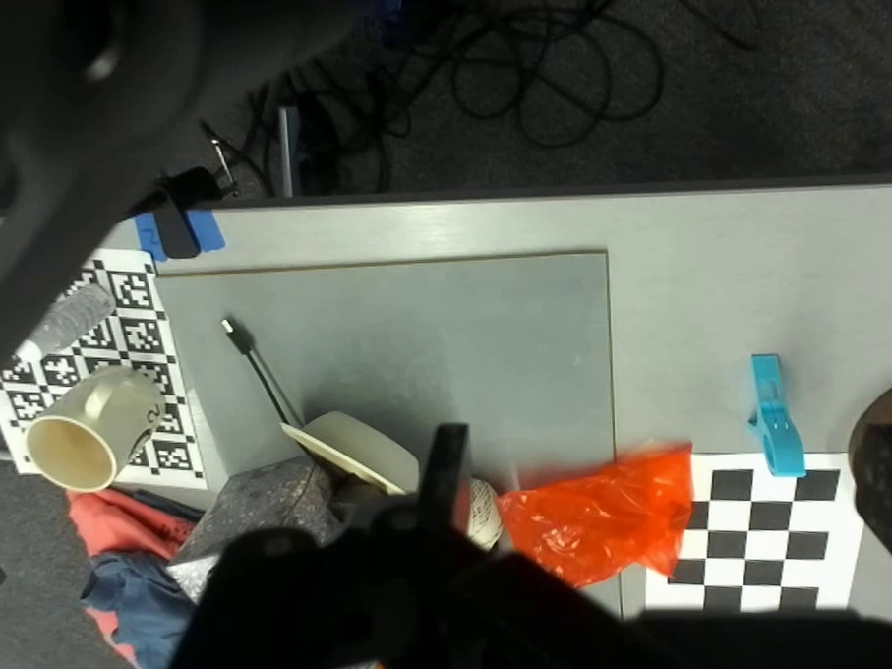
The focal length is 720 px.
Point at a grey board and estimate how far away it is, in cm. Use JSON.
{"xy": [415, 345], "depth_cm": 68.6}
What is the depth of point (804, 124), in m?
1.279
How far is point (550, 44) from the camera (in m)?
1.261
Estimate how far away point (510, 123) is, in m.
1.328
